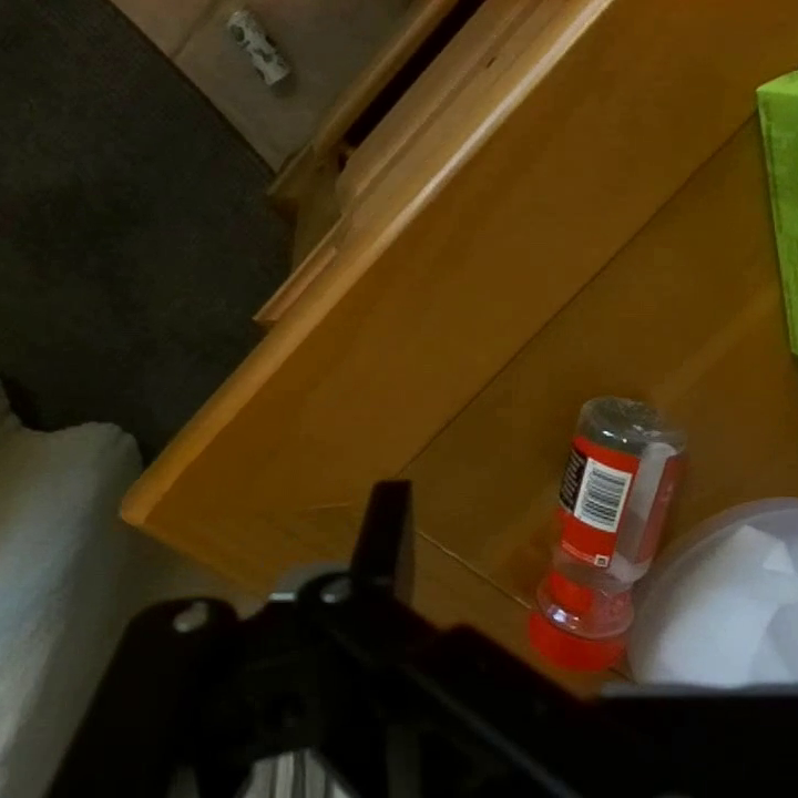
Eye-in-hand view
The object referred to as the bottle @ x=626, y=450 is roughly 14 centimeters long.
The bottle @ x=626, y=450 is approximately 5 centimeters in width.
